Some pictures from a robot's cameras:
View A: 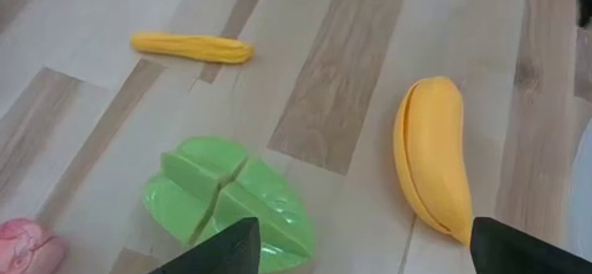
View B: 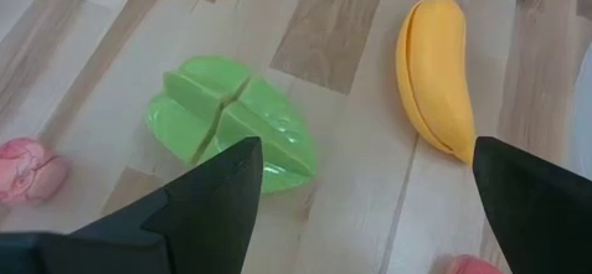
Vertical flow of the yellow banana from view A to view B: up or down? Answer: Up
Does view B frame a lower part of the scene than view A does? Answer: Yes
